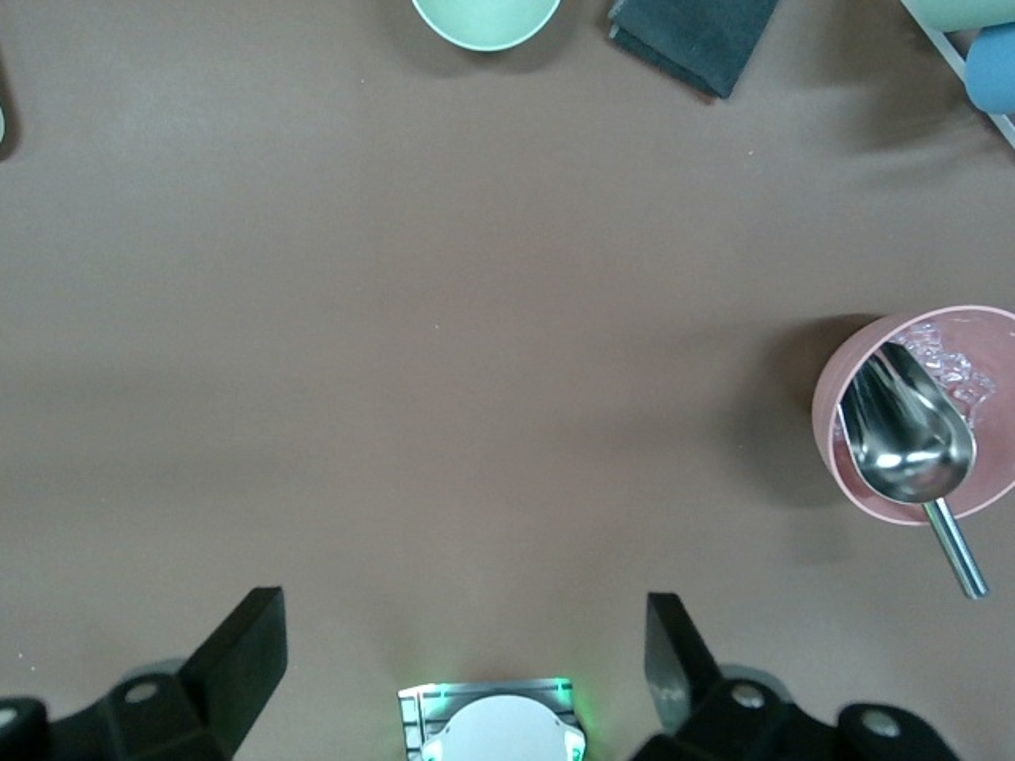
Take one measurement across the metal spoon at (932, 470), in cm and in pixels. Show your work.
Actual size: about 8.0 cm
Opposite edges: (898, 500), (972, 438)
Size in pixels = sqrt((972 - 898)^2 + (500 - 438)^2) = 97 px
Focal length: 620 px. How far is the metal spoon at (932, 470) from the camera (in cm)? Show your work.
Depth = focal length * actual size / size in pixels = 620 * 8.0 / 97 = 51.1 cm
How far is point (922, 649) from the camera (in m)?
0.689
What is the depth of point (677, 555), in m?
0.641
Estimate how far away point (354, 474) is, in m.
0.600
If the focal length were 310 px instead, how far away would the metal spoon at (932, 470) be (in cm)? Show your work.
Depth = focal length * actual size / size in pixels = 310 * 8.0 / 97 = 25.6 cm
